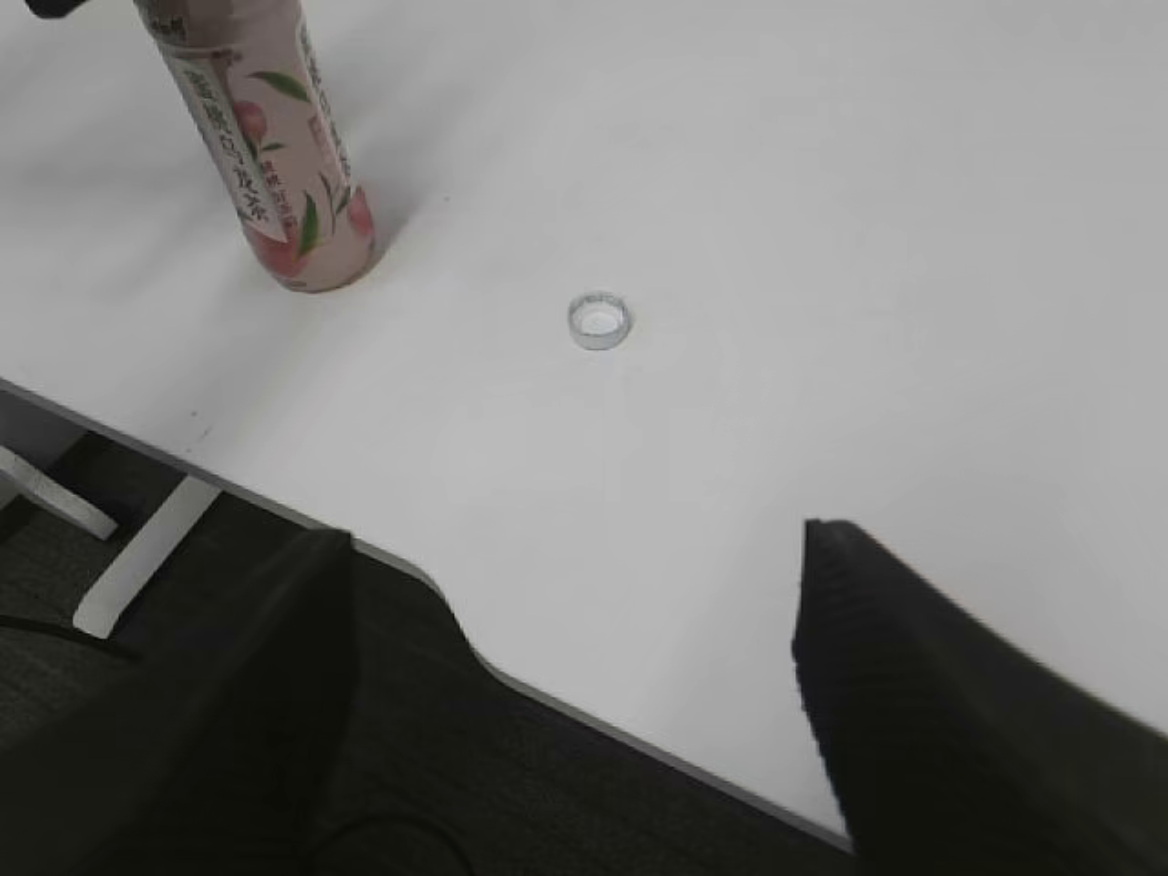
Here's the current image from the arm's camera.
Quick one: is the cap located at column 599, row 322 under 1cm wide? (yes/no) no
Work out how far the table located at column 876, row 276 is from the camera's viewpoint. 44.8cm
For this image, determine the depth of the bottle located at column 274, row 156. 38.9cm
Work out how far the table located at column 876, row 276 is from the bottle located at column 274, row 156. 28.9cm
